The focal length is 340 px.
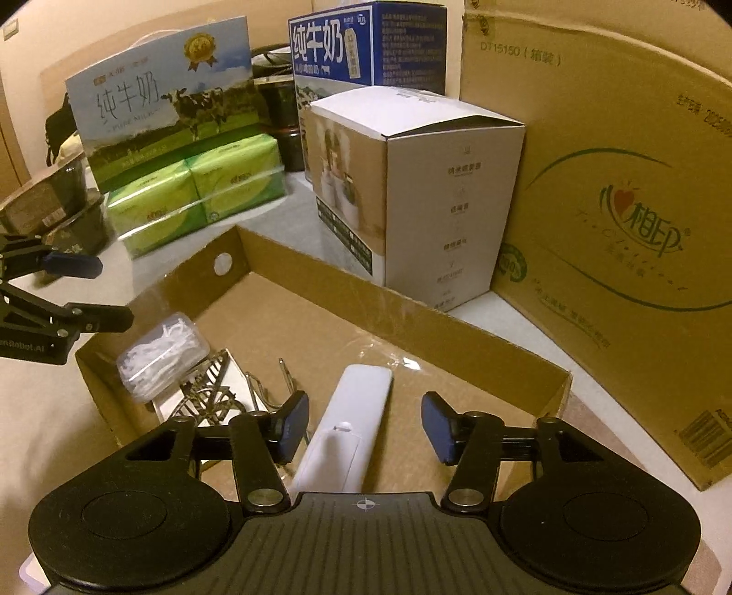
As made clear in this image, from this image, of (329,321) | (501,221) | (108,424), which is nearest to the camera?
(108,424)

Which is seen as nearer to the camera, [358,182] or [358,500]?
[358,500]

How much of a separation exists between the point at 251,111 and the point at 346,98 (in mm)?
276

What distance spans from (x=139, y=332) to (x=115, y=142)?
1.006ft

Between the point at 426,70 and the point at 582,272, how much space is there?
0.251 metres

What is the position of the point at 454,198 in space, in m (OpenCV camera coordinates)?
(0.066, -0.086, 0.235)

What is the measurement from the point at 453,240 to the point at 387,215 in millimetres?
75

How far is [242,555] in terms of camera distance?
4.1cm

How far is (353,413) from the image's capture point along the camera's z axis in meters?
0.223

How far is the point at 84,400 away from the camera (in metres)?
0.260

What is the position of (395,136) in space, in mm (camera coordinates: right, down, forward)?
(17, -105, 180)

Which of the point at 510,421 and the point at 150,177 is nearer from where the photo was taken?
the point at 510,421

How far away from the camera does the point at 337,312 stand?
32.2 centimetres

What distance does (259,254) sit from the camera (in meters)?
0.340

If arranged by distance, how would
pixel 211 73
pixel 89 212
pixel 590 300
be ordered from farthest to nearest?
1. pixel 89 212
2. pixel 211 73
3. pixel 590 300

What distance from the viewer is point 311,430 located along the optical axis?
249mm

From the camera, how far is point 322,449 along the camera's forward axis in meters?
0.192

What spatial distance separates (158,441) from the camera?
0.073 meters

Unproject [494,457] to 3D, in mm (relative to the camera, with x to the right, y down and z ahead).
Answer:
(30, 33, 72)

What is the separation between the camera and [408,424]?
0.825 ft

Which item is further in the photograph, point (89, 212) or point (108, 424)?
point (89, 212)

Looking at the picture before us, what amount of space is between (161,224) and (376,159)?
14.48 inches

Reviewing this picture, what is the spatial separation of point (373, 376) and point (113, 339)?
240mm
